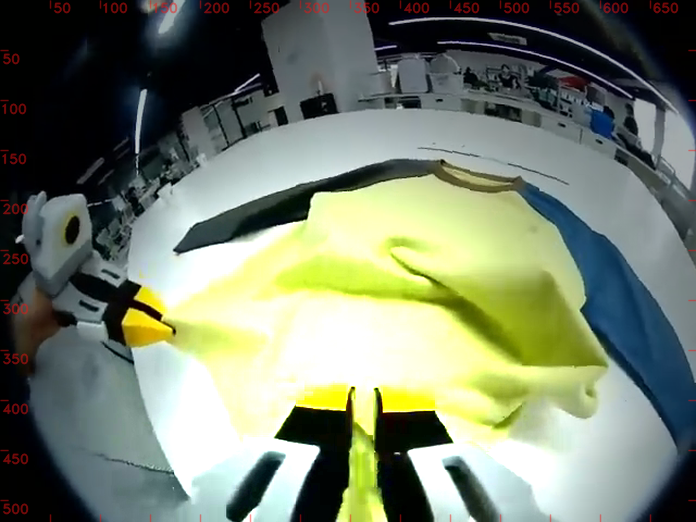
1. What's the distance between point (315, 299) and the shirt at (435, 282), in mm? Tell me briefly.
~90 mm
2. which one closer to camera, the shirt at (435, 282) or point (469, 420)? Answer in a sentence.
It's point (469, 420).
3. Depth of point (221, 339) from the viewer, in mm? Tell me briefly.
Depth: 157 mm.
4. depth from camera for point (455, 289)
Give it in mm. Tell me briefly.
Depth: 141 mm.
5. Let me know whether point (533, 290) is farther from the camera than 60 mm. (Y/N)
Y
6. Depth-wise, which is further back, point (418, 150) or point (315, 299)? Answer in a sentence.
The more distant is point (418, 150).
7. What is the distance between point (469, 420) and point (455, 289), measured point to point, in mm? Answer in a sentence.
My estimate is 82 mm.
